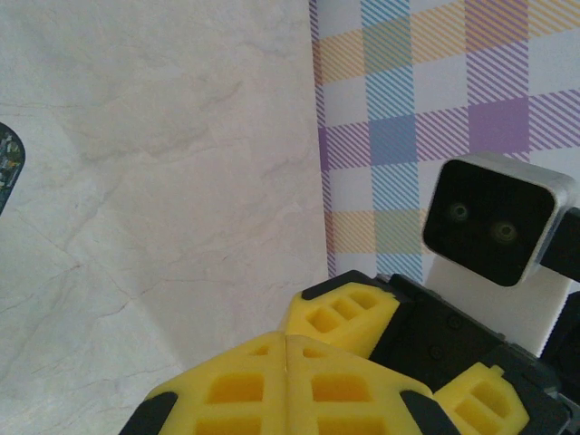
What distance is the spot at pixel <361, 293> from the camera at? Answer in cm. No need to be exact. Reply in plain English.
The spot at pixel <361, 293> lies at roughly 14cm from the camera.
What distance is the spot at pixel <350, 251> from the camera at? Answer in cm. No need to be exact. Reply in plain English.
The spot at pixel <350, 251> lies at roughly 75cm from the camera.
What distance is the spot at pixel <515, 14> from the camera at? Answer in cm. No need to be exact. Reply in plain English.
The spot at pixel <515, 14> lies at roughly 56cm from the camera.
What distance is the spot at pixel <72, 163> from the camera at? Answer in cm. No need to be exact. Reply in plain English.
The spot at pixel <72, 163> lies at roughly 26cm from the camera.
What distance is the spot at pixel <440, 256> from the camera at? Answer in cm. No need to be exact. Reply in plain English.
The spot at pixel <440, 256> lies at roughly 16cm from the camera.
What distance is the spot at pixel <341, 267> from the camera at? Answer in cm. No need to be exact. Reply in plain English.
The spot at pixel <341, 267> lies at roughly 77cm from the camera.
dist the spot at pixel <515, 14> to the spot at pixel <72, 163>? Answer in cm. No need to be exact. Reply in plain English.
In the real scene, the spot at pixel <515, 14> and the spot at pixel <72, 163> are separated by 67cm, point to point.
